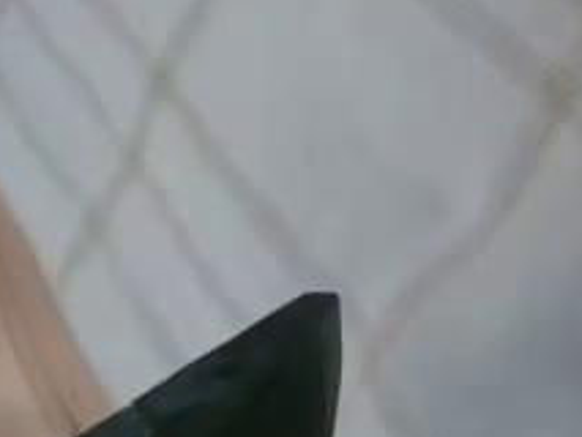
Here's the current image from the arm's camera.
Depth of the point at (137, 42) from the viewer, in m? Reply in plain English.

Relative to the camera, the point at (137, 42) sits at a depth of 0.170 m.

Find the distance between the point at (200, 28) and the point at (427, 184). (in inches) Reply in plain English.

The actual distance between the point at (200, 28) and the point at (427, 184) is close to 2.3 in.

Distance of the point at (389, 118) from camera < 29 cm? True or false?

true

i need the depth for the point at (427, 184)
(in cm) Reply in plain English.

In camera coordinates, the point at (427, 184) has a depth of 11.8 cm.

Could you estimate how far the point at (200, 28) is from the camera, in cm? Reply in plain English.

From the lens, the point at (200, 28) is about 15.5 cm away.

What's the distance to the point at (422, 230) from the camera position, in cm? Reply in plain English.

The distance from the camera to the point at (422, 230) is 11.8 cm.

